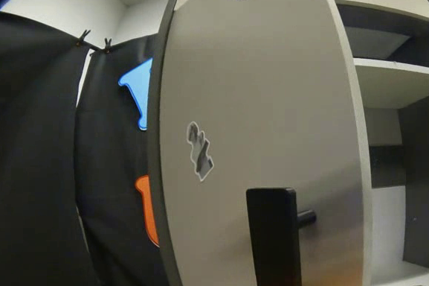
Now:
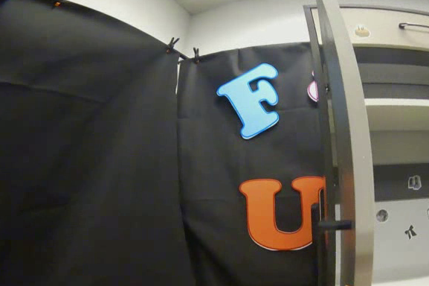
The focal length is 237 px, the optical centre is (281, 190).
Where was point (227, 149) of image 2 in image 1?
[124, 142]
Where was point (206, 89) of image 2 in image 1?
[109, 80]
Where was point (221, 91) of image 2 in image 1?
[122, 80]
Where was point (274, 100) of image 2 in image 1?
hidden
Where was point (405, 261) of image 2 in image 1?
hidden
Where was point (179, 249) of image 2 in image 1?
[84, 253]
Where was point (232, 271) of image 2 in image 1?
[137, 276]
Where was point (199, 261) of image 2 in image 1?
[108, 264]
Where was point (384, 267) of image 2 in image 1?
hidden
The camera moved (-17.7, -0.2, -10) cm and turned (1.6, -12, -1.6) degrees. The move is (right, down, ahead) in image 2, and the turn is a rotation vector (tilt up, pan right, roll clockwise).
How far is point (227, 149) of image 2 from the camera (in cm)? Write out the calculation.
Match in image 1: (124, 142)
Lens distortion: too large to triangulate
Depth by eye ≈ 86.3 cm
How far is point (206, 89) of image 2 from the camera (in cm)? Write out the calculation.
Match in image 1: (109, 80)
Lens distortion: too large to triangulate
Depth by eye ≈ 86.0 cm
